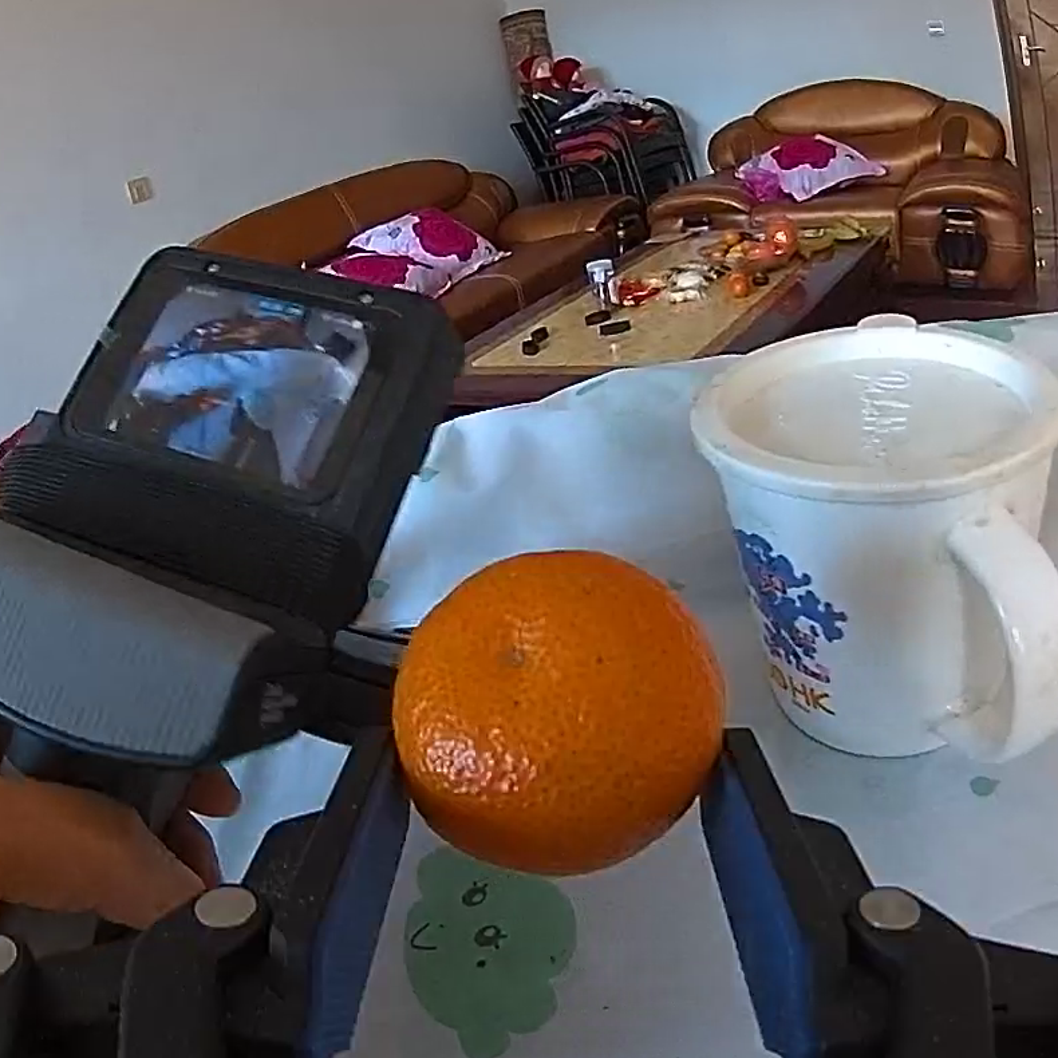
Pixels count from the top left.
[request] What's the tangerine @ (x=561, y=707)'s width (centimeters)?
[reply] Around 4.5 cm
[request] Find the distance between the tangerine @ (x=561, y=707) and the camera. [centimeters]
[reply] Around 10.0 cm
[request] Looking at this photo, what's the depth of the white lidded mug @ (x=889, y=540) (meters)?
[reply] Around 0.171 m
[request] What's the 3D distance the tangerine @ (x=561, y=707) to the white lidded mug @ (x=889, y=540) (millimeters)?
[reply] Around 104 mm
